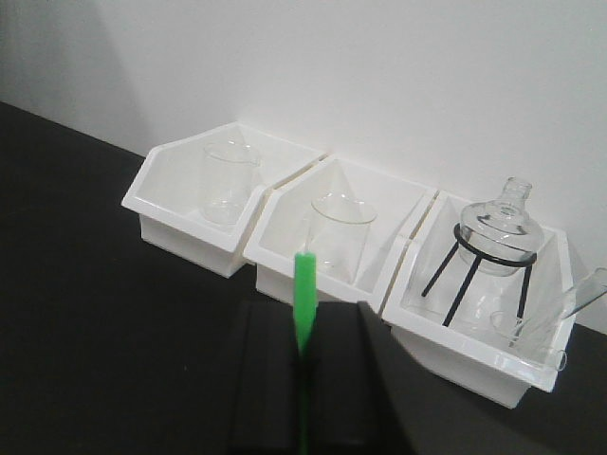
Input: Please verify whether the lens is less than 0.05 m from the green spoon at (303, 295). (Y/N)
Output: N
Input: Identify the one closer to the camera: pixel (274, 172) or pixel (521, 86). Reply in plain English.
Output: Pixel (521, 86) is in front.
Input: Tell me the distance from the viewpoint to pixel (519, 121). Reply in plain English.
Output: Approximately 0.554 m.
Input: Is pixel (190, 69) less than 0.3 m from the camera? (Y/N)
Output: N
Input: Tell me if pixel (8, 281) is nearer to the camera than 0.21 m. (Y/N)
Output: N
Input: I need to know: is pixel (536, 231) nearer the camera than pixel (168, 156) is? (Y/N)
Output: Y
